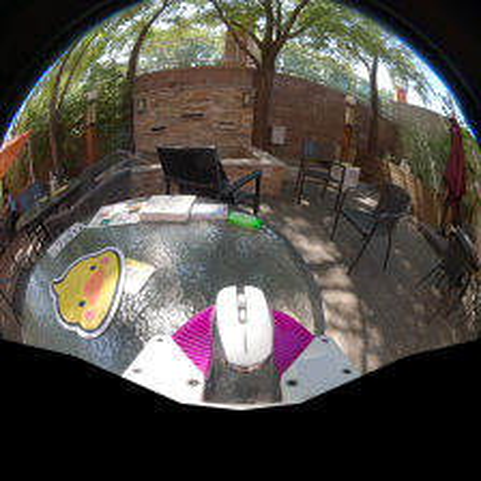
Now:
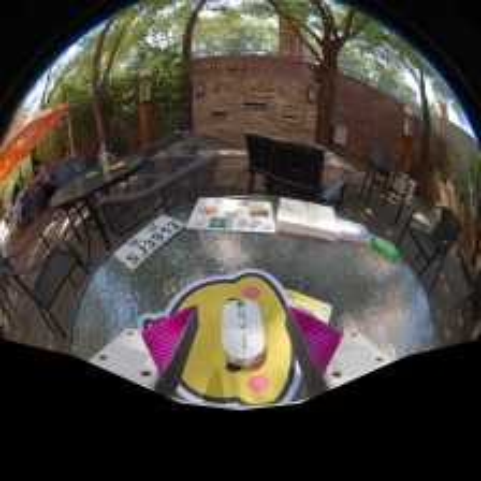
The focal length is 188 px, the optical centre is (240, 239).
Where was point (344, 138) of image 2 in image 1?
[282, 137]
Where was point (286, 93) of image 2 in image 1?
[222, 101]
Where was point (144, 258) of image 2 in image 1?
[60, 250]
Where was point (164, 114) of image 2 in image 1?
[108, 135]
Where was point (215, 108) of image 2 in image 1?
[155, 123]
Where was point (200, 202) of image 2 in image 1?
[101, 210]
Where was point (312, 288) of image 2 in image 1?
[145, 256]
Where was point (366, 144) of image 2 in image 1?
[306, 140]
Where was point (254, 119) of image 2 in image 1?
[191, 130]
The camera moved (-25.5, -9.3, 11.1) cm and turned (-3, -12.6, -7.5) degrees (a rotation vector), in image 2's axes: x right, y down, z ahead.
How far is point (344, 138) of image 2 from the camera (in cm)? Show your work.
Match in image 1: (282, 137)
Lens distortion: too large to triangulate
Depth ≈ 339.0 cm
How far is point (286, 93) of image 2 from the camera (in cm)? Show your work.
Match in image 1: (222, 101)
Lens distortion: too large to triangulate
Depth ≈ 286.0 cm
